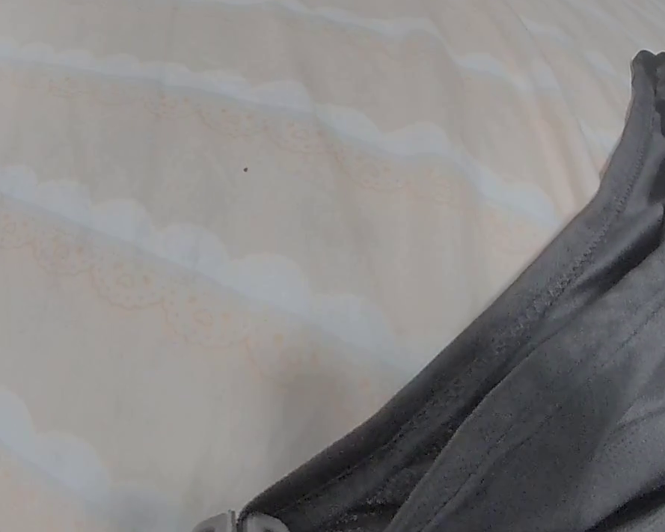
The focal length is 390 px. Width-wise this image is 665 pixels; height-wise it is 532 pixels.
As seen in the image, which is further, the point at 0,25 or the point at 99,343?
the point at 0,25

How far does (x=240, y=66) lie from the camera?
161 mm

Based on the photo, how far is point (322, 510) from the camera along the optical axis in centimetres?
8.7

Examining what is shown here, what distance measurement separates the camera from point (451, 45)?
18.2cm

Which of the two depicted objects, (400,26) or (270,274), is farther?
(400,26)

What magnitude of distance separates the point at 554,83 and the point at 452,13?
0.212ft

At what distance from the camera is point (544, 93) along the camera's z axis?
0.17 metres

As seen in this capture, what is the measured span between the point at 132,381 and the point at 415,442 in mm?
83

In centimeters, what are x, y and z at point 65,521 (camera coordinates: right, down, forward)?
(-7.5, 7.5, 8.0)

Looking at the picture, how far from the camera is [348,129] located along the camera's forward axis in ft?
0.49

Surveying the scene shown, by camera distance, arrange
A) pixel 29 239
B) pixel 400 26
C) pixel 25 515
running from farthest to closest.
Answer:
pixel 400 26
pixel 29 239
pixel 25 515

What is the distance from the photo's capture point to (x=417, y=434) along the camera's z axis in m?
0.10

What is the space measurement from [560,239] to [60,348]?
6.82 inches

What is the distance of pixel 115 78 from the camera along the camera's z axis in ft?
0.50

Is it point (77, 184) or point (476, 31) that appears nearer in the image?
point (77, 184)

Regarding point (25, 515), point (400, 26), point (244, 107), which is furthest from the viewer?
point (400, 26)

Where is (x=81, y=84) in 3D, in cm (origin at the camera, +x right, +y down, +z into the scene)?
(-11.0, -8.9, 14.9)

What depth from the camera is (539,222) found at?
0.465ft

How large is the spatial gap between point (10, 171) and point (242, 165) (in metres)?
0.10

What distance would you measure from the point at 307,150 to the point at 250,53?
0.07m

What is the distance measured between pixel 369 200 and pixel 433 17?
12.9 cm

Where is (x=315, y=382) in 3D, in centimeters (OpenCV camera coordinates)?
(-0.4, 3.3, 10.7)

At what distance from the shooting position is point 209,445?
9.6 centimetres
